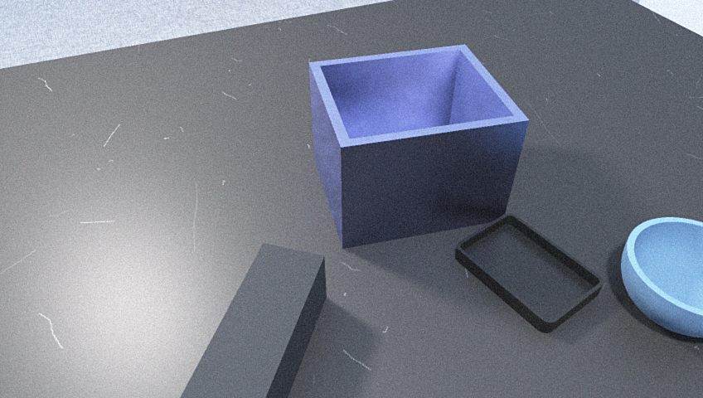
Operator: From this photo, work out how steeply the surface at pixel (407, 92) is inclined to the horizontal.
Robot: ~90°
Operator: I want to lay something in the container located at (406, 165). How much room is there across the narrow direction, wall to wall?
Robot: ~4.2 in
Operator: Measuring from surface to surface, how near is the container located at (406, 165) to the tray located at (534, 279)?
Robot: ~0.2 in
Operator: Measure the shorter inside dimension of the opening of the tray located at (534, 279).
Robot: ~2.4 in
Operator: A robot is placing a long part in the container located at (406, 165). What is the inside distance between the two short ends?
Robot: ~4.9 in
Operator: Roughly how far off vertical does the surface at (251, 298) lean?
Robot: ~90°
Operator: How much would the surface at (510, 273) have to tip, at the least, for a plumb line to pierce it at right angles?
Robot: ~0°
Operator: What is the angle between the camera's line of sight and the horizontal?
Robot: ~42°
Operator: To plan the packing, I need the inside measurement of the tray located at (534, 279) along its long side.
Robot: ~3.5 in
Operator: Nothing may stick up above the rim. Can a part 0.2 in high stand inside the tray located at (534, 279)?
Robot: yes
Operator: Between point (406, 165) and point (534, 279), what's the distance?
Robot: ~5.2 in
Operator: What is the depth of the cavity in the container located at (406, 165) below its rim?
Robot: ~3.7 in
